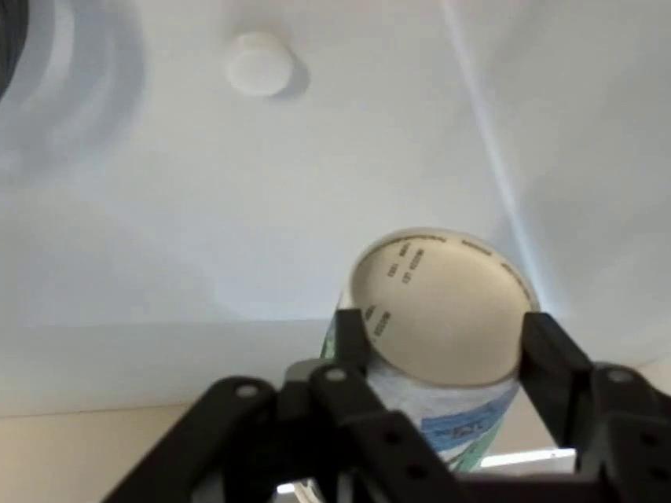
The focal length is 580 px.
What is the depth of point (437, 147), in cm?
31.3
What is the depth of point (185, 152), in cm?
28.7
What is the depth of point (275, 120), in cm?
27.6
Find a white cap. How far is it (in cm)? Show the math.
Position in the image: (260, 64)
Edge pixels: (225, 64), (296, 64)
Size in pixels = 296 - 225 = 71 px
Actual size: about 2.9 cm
Depth = focal length * actual size / size in pixels = 580 * 2.9 / 71 = 23.7 cm
